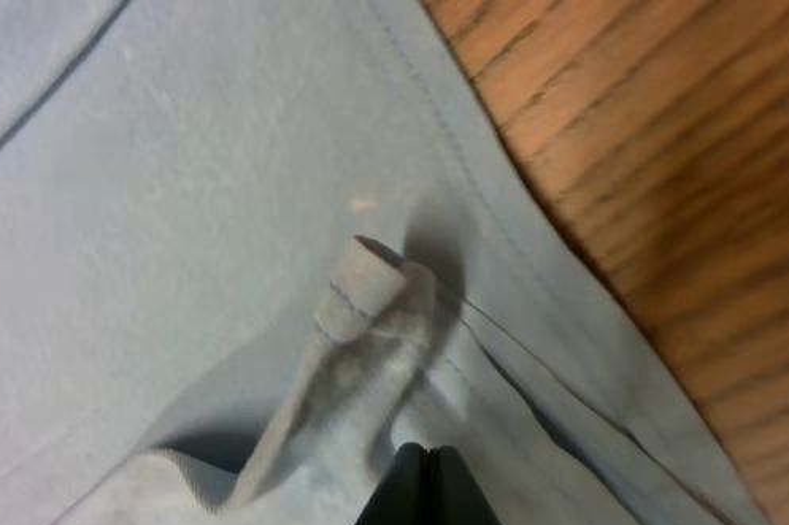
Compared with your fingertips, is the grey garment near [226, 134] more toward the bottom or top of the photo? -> top
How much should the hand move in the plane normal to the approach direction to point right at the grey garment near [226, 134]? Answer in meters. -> left by 0.053 meters and up by 0.051 meters
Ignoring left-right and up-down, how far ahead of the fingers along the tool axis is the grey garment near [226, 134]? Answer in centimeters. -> 6.7 centimeters
